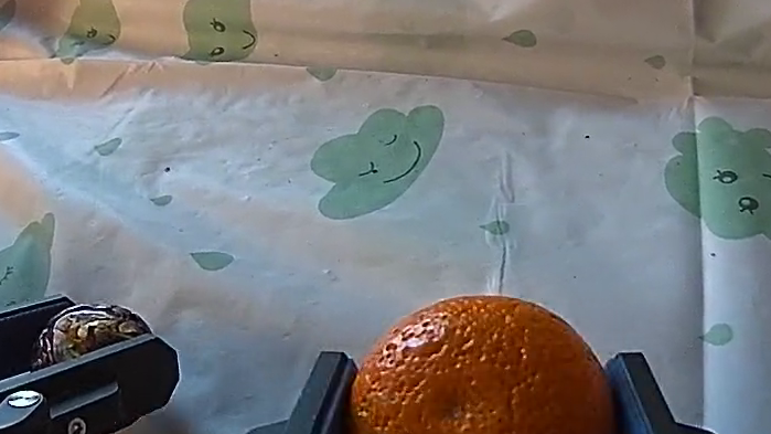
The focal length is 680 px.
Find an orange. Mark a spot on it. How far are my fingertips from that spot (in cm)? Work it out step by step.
Where the fingertips would meet: at (481, 380), depth ≈ 12.9 cm
Orange: at (481, 430), depth ≈ 9.4 cm
Forward = object depth - fingertip depth = 9.4 - 12.9 = -3.5 cm
Right of the fingertips ≈ 0.0 cm
Down from the fingertips ≈ -0.2 cm
Straight-line distance = sqrt(forward^2 + right^2 + down^2) = sqrt((-3.5)^2 + 0.0^2 + (-0.2)^2) = 3.5 cm
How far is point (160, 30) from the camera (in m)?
0.32
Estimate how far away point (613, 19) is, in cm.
26.1
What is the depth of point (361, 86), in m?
0.27
